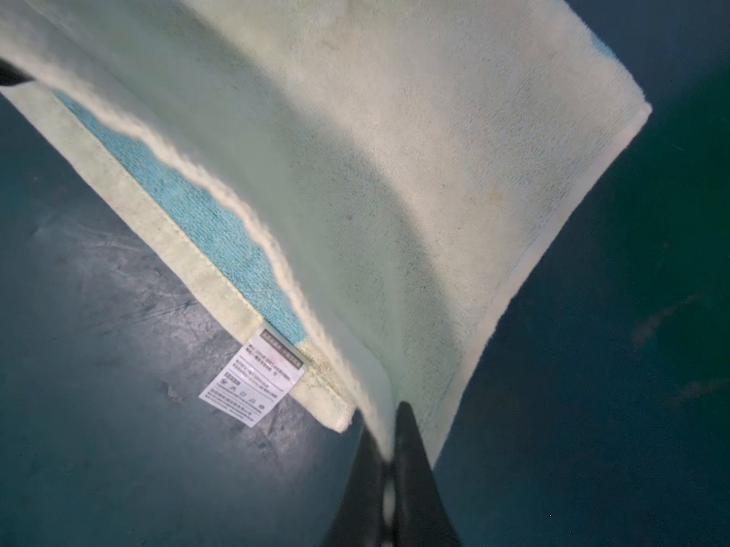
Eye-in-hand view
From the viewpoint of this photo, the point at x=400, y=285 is 14.8 centimeters away.
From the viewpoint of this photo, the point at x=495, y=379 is 17.2 centimeters away.
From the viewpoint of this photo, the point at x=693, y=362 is 18.4 centimeters away.
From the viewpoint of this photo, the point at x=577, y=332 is 17.6 centimeters away.
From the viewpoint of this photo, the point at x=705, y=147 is 17.8 centimeters away.
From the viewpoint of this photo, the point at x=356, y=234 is 14.6 centimeters away.
